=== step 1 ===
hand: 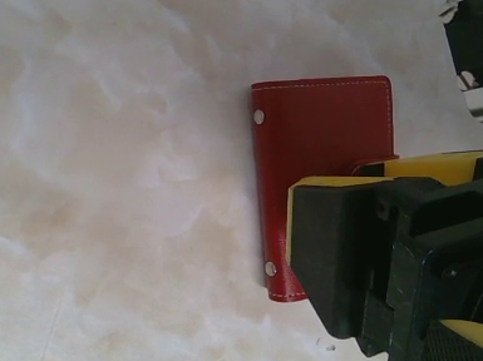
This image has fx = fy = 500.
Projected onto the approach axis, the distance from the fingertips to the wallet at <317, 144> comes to 145mm.
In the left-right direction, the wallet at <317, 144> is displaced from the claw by 65mm to the right.
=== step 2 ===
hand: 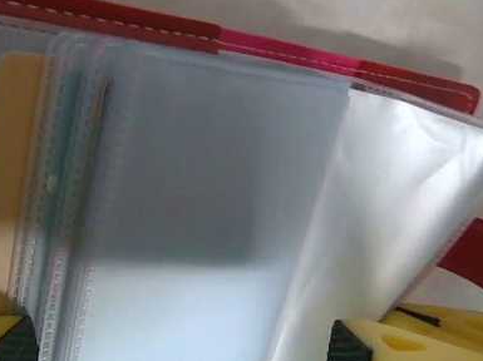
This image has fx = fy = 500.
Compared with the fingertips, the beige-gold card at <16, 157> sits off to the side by 27mm to the left.
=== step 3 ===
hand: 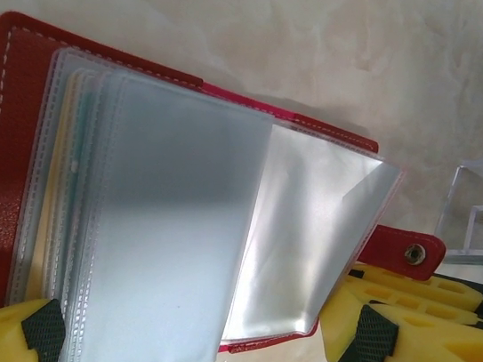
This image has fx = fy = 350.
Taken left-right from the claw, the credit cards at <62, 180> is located 37mm to the left.
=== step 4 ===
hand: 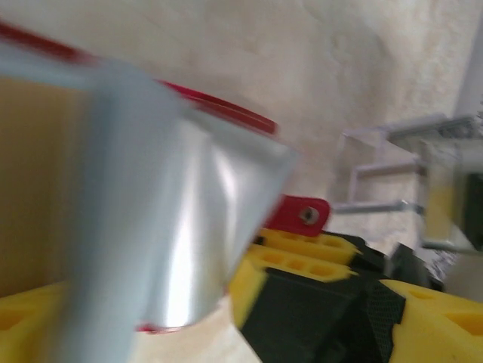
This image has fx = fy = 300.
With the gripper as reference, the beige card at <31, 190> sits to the left.
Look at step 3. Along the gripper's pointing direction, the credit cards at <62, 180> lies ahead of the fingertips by 9mm.
